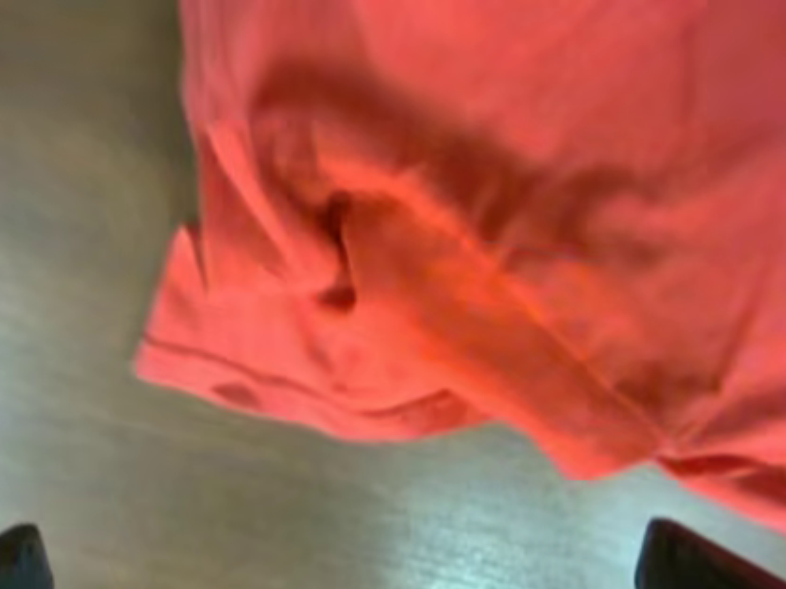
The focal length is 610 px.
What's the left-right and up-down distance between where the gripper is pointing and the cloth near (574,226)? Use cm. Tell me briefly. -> I'd say 7.9 cm right and 1.5 cm up.
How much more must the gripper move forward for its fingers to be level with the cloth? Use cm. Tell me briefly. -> Estimated 13.5 cm.
